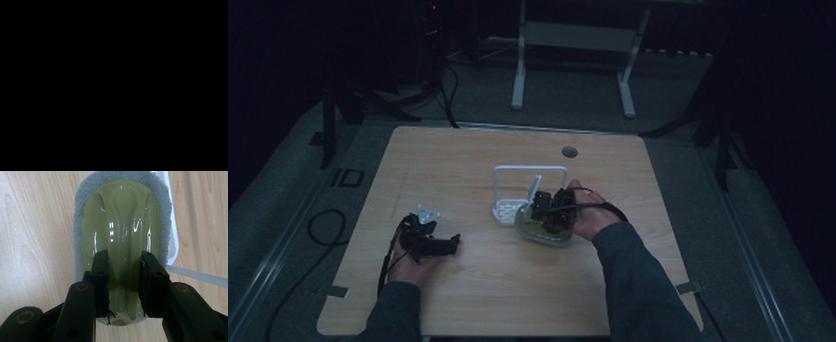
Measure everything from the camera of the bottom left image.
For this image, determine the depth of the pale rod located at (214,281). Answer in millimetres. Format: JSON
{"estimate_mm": 134}

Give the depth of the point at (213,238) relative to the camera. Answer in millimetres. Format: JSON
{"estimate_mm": 262}

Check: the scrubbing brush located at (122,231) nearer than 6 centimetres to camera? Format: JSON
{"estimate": false}

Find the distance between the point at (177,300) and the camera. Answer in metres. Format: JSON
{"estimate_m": 0.064}

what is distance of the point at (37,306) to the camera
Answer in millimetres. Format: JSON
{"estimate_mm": 189}

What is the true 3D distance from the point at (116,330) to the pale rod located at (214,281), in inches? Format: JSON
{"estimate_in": 6.0}

